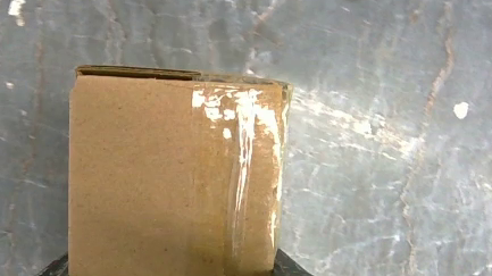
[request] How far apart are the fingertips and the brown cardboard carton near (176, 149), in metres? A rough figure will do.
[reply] 0.05m
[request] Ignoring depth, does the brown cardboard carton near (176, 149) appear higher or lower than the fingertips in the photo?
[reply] higher
